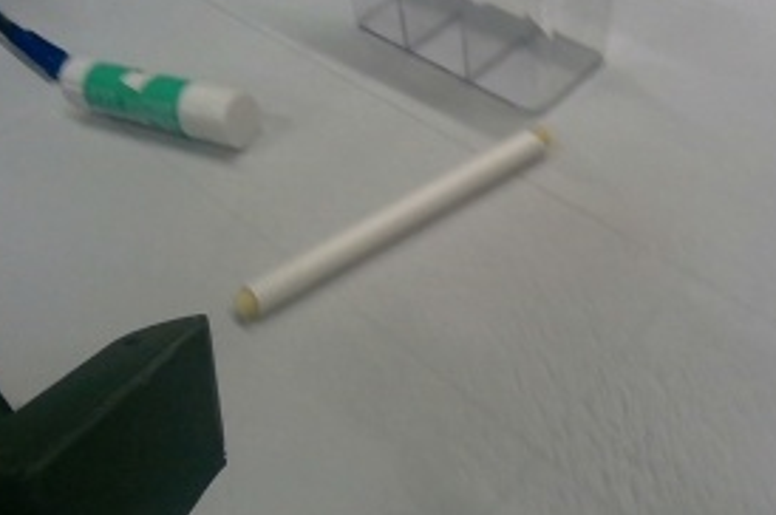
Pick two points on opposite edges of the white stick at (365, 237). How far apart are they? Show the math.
Actual size ≈ 14.8 cm
Endpoints: (235, 310), (547, 137)
Size in pixels = sqrt((547 - 235)^2 + (310 - 137)^2) = 357 px
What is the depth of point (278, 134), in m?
0.29
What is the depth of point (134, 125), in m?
0.30
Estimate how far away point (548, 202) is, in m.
0.26
